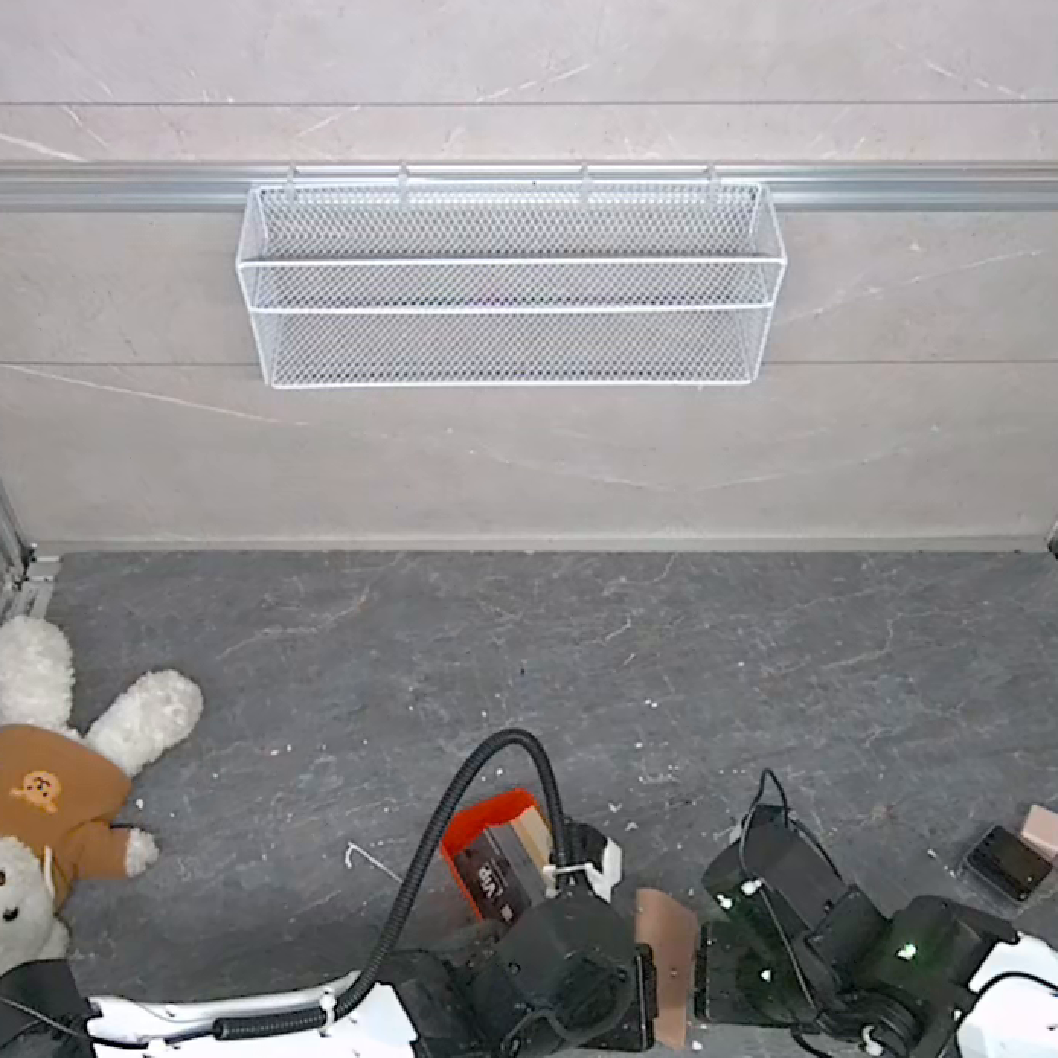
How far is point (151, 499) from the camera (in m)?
1.219
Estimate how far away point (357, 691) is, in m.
1.108
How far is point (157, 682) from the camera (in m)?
1.016
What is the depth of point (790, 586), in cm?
120.0
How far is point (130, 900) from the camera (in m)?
0.962
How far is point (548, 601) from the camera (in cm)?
118.7
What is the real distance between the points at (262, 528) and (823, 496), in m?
0.625
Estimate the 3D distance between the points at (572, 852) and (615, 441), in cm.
55.4
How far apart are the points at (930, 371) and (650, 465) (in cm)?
29.1
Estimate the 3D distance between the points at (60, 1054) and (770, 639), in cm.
84.5
